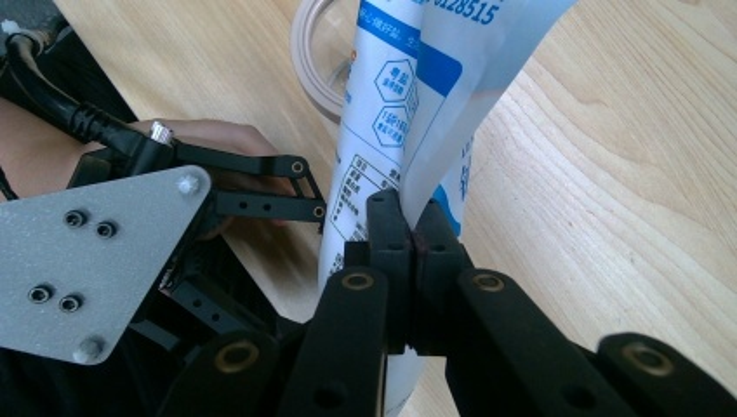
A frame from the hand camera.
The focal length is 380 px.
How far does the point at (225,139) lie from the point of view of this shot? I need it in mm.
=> About 202mm
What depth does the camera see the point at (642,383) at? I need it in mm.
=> About 52mm
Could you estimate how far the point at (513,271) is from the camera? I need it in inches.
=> About 10.1in
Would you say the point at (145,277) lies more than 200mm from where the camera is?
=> No
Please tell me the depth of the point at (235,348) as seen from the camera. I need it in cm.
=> About 5.9cm
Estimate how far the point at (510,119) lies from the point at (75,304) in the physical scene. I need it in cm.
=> About 25.5cm
